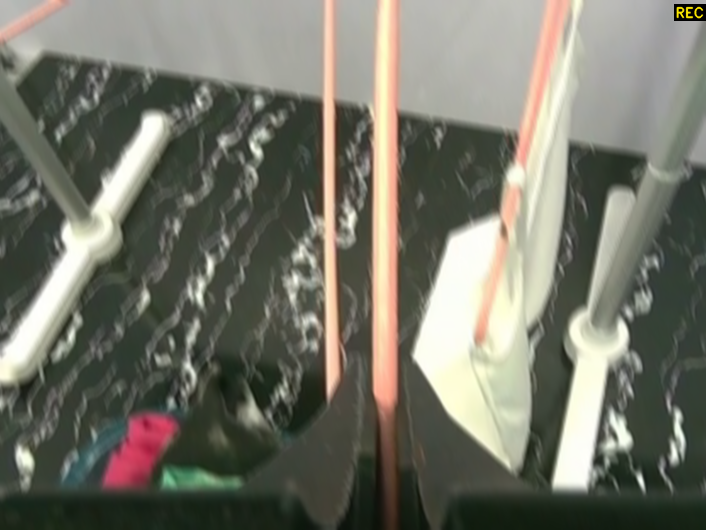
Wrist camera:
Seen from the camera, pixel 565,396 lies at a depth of 61.1 cm.
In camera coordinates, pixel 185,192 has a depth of 80.4 cm.
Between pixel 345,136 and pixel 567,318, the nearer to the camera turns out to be pixel 567,318.
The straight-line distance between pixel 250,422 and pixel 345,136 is 43.4 cm.
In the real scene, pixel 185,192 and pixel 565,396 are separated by 48.9 cm, point to point.
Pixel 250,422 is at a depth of 50.7 cm.
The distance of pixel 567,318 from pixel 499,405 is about 19.5 cm.
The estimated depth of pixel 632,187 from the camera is 74.7 cm.
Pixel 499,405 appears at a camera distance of 50.2 cm.
